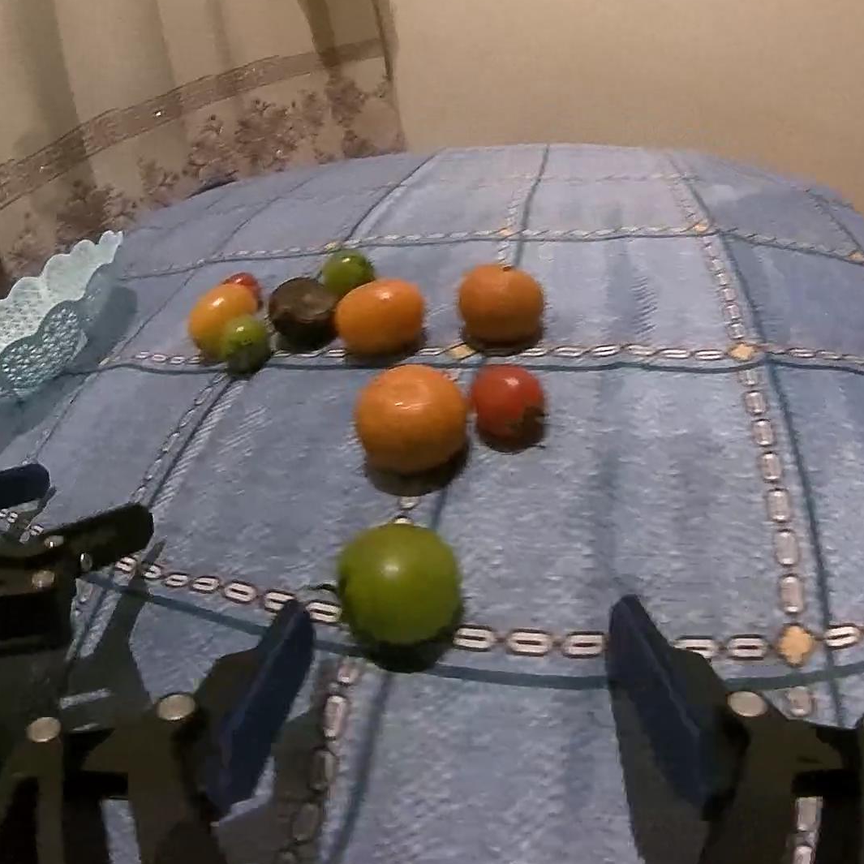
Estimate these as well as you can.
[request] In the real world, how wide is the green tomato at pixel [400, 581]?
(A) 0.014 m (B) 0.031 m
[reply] B
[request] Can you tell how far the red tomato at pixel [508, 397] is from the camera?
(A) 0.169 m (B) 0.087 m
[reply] A
